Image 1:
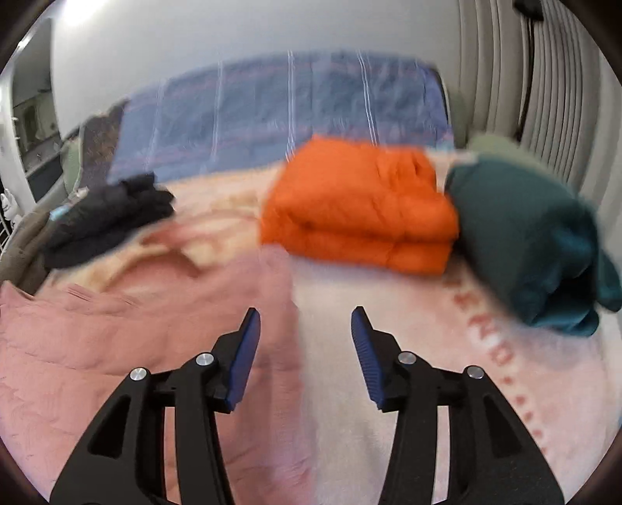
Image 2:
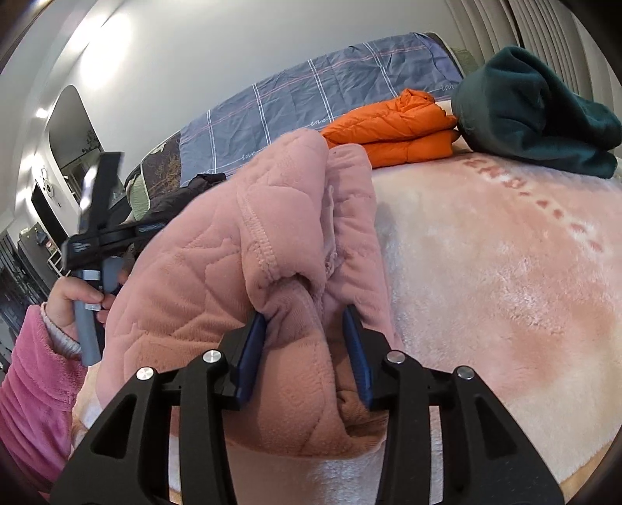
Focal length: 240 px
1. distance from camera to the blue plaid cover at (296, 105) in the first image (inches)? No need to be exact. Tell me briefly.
32 in, roughly.
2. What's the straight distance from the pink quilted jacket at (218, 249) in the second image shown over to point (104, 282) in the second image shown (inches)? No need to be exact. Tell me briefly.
My estimate is 7 in.
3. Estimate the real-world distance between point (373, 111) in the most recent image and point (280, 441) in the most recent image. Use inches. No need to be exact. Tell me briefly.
~15 in
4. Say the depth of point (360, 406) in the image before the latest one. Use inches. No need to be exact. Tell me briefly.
Roughly 6 in from the viewpoint.
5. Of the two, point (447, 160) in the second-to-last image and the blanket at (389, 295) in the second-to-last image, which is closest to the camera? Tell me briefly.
Pretty sure it's the blanket at (389, 295) in the second-to-last image.
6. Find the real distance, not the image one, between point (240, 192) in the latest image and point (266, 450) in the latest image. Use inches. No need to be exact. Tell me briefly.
About 5 in, straight-line.
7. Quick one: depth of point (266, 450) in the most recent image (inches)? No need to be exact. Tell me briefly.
About 3 in.
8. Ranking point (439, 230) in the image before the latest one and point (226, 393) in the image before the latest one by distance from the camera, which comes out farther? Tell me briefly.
Point (439, 230) in the image before the latest one is more distant.
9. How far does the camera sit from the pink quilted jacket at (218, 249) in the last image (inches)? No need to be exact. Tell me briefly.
5 in from the camera.
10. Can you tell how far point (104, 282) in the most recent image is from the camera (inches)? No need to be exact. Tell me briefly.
Maybe 7 in.
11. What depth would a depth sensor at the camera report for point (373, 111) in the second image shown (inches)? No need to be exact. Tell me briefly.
Point (373, 111) in the second image shown sits about 12 in away.
